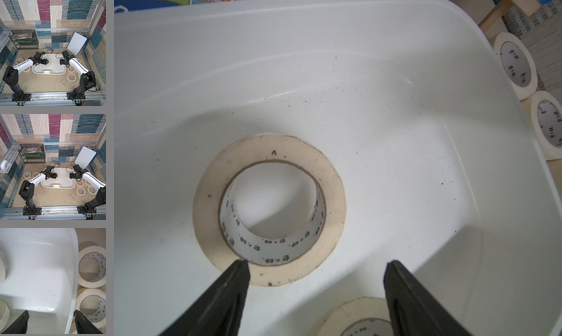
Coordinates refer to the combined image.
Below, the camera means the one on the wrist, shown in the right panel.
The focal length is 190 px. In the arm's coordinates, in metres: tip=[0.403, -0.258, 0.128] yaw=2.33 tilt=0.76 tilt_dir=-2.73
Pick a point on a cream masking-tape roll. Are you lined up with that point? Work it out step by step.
Cream masking-tape roll: at (270, 148)
Going straight down, the gripper lands at: (302, 252)
Offset right in the picture ≈ -0.027 m
Offset up in the picture ≈ 0.066 m
Picture right, in the arm's axes = (cos(yaw), sin(yaw)) = (cos(2.33), sin(2.33)) = (-0.688, 0.725)
Picture up, in the arm's axes = (-sin(yaw), cos(yaw)) = (-0.725, -0.688)
Move = offset right · picture right + offset up · picture up = -0.027 · (-0.688, 0.725) + 0.066 · (-0.725, -0.688) = (-0.029, -0.065) m
New position = tip + move = (0.403, -0.258) + (-0.029, -0.065) = (0.374, -0.323) m
Length of the move = √((-0.029)² + (-0.065)²) = 0.071 m
Lined up (within 0.02 m)? 0.071 ≥ 0.02, so no
